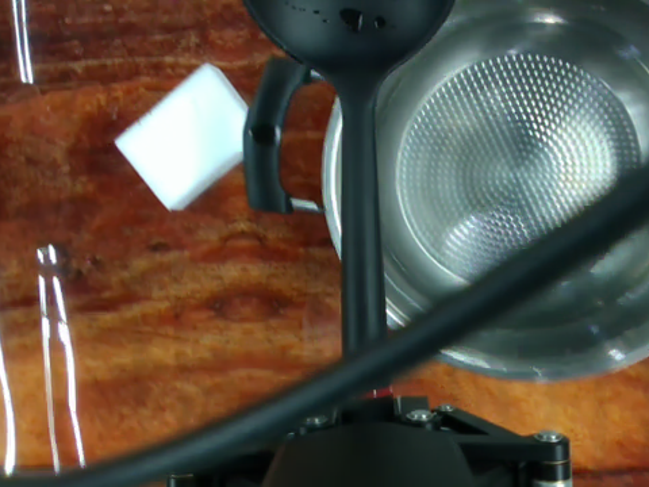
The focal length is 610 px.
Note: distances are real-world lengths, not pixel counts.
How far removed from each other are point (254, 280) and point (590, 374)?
0.28m

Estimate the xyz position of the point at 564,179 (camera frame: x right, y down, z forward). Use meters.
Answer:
(0.192, -0.051, 0.477)

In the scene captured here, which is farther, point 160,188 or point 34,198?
point 34,198

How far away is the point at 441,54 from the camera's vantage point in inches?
18.32

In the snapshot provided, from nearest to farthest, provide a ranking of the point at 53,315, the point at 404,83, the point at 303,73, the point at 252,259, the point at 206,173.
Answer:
1. the point at 303,73
2. the point at 404,83
3. the point at 206,173
4. the point at 252,259
5. the point at 53,315

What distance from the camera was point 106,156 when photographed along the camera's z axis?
0.55 m

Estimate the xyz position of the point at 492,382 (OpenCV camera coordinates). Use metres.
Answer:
(0.144, 0.119, 0.514)

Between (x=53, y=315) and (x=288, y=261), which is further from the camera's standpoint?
(x=53, y=315)

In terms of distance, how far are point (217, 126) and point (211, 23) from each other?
0.299 feet

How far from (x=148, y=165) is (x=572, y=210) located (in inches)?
13.54

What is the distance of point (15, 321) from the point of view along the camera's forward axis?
0.58 metres

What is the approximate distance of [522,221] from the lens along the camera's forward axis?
19.13 inches

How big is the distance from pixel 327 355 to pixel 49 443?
0.28 meters

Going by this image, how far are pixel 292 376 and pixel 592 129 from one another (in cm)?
32.6

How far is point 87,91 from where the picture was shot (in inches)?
21.31

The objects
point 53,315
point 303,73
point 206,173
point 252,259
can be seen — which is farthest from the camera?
point 53,315

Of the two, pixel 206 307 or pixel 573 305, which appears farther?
pixel 206 307

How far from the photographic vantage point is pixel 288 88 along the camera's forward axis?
1.337ft

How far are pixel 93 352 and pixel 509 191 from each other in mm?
392

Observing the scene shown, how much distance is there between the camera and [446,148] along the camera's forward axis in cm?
48.7

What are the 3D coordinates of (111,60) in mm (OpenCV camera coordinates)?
(-179, -154, 535)

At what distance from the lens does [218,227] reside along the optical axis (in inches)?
21.15

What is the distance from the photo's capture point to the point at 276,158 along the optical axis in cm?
41.5
